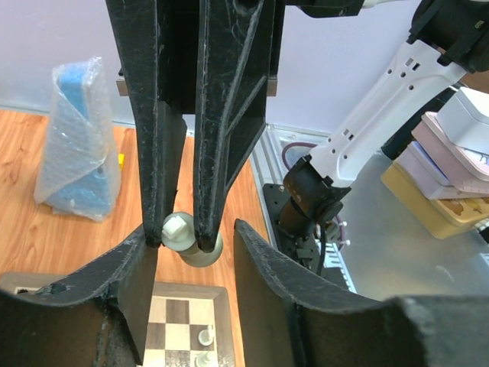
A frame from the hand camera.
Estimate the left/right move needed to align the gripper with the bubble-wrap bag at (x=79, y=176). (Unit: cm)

left 16.4

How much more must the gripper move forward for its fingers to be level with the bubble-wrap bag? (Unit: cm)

21.6

